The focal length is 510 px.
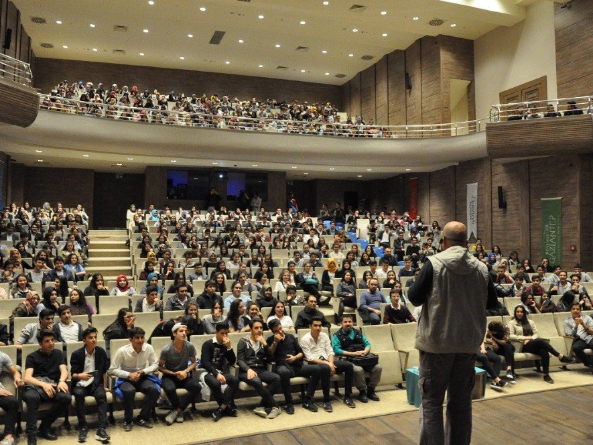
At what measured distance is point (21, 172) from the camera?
15.9 meters

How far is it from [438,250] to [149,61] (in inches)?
484

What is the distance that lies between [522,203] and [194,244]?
856 centimetres

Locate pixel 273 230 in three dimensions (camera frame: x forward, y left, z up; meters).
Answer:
(12.47, 0.58, -0.21)

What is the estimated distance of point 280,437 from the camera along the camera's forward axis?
3.94 m

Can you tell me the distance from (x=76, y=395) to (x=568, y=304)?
22.0ft

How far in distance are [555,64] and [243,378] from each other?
39.8 feet

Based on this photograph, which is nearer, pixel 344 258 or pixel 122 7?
pixel 344 258

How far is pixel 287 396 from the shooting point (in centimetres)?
482

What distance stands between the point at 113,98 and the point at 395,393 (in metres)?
11.6

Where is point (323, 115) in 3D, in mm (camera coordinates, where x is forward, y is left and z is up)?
(16712, -873, 3496)

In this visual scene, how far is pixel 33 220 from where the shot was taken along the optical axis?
11389 millimetres

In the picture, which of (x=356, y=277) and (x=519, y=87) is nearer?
(x=356, y=277)

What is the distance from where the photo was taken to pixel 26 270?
807 centimetres

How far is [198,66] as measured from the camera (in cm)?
1886

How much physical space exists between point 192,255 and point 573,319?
622 centimetres

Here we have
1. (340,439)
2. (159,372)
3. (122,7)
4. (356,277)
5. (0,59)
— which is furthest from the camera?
(122,7)

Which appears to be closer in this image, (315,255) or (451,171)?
(315,255)

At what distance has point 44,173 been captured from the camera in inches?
651

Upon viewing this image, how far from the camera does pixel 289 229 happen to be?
12992 millimetres

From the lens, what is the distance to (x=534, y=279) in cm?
833

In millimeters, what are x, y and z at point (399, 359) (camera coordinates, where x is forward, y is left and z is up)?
(5551, -1116, -1484)

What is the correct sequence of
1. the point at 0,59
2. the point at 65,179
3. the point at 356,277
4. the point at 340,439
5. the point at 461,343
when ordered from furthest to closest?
the point at 65,179, the point at 0,59, the point at 356,277, the point at 340,439, the point at 461,343
